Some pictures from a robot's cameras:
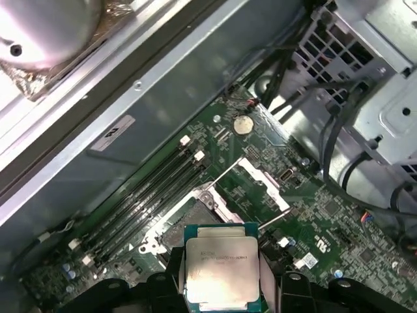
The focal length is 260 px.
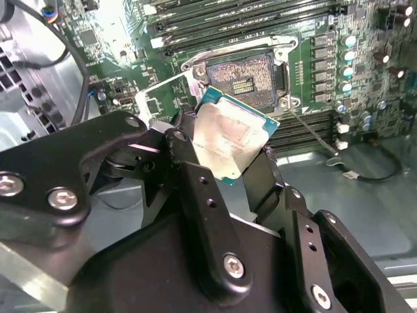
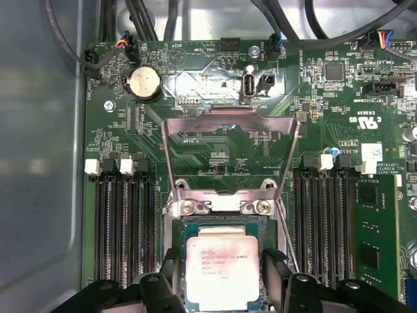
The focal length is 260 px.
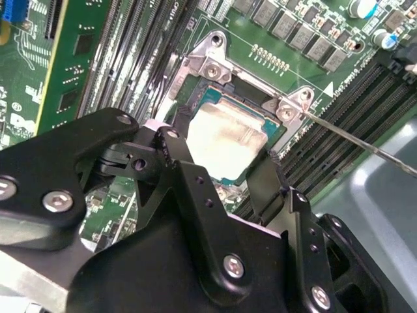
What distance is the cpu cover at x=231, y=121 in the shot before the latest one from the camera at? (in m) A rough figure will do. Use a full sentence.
The estimated depth of the cpu cover at x=231, y=121 in the shot before the latest one from the camera is 0.17 meters.
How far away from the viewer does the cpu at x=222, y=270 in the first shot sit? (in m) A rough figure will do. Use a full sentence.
The range from the camera to the cpu at x=222, y=270 in the first shot is 0.15 meters.
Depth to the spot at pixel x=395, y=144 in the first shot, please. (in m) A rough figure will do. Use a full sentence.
The z-distance from the camera to the spot at pixel x=395, y=144 in the first shot is 0.18 meters.
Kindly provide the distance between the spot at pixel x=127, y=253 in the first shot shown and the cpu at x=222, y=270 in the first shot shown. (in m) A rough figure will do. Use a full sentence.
The straight-line distance between the spot at pixel x=127, y=253 in the first shot shown and the cpu at x=222, y=270 in the first shot shown is 0.14 meters.
